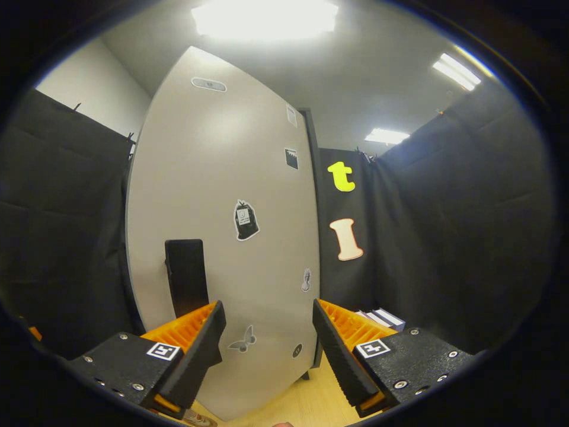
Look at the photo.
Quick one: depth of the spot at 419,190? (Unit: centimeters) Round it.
85
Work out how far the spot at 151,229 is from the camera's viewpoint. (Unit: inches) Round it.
5
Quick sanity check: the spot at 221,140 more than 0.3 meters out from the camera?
No
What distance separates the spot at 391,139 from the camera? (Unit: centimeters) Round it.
282
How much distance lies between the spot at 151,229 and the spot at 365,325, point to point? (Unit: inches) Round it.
7
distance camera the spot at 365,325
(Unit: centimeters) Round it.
9
